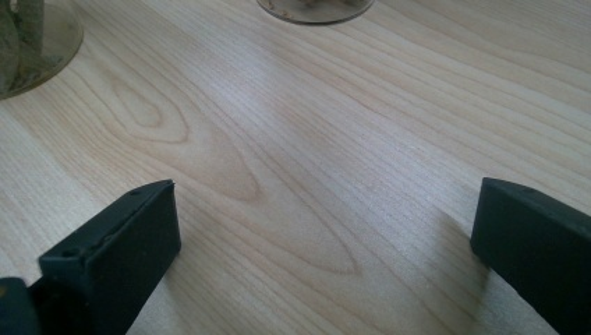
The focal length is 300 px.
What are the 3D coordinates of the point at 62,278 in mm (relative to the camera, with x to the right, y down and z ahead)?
(-38, 18, 49)

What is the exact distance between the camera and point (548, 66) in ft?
0.42

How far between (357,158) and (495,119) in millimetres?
57

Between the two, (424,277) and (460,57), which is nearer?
(424,277)

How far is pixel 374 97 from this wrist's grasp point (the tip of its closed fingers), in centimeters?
4.3

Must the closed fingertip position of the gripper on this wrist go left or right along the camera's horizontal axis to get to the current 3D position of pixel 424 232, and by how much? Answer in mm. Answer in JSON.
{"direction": "right", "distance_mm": 32}

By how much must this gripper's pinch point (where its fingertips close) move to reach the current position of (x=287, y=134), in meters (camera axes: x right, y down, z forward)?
(-0.012, -0.019, 0.001)

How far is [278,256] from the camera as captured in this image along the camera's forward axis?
0.09 metres

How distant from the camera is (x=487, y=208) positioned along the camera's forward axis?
0.08m

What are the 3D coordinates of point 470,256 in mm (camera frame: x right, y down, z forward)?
(54, 27, 93)

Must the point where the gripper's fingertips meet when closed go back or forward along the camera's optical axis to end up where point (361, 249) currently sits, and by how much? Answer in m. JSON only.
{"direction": "back", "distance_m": 0.018}

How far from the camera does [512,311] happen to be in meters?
0.09

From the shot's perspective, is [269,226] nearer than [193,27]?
Yes

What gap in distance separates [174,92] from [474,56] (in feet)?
0.42

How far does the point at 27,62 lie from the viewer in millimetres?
119

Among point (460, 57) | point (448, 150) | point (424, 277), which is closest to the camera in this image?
point (424, 277)

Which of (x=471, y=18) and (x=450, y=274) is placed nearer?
(x=450, y=274)

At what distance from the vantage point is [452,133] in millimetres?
113

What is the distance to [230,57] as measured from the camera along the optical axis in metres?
0.13

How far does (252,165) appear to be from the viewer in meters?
0.11

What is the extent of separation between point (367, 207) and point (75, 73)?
0.13 m

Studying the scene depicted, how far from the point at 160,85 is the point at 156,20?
43mm

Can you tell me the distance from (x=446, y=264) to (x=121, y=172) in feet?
0.37

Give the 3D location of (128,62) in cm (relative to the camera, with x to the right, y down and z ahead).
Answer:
(-7.3, -4.6, 13.2)

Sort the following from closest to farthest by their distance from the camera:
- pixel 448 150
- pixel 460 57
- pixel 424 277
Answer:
pixel 424 277 → pixel 448 150 → pixel 460 57

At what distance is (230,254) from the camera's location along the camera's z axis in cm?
9.4
